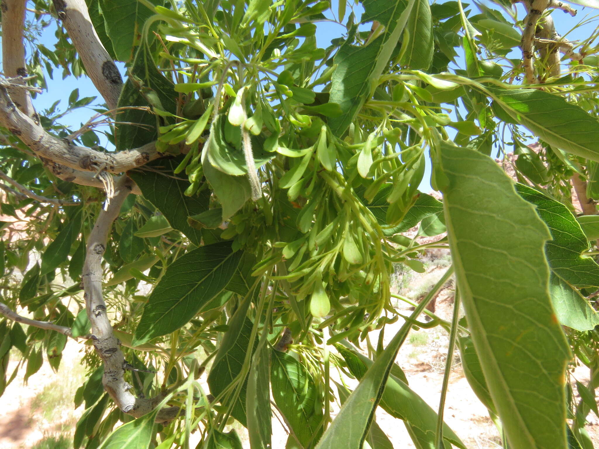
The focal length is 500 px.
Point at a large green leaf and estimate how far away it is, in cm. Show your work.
Position in the image: (233, 363)
Endpoints: (232, 415), (248, 295)
Size in pixels = √((248 − 232)² + (415 − 295)²) = 121 px
Actual size ≈ 6.4 cm
Distance from the camera = focal length × actual size / size in pixels = 500 × 6.4 / 121 = 26.4 cm
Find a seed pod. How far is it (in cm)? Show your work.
Position in the image: (319, 301)
Endpoints: (318, 276), (320, 317)
Size in pixels = √((320 − 318)² + (317 − 276)²) = 41 px
Actual size ≈ 1.4 cm
Distance from the camera = focal length × actual size / size in pixels = 500 × 1.4 / 41 = 17.1 cm
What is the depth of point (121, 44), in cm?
24.1
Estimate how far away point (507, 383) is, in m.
0.129
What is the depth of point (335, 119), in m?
0.193
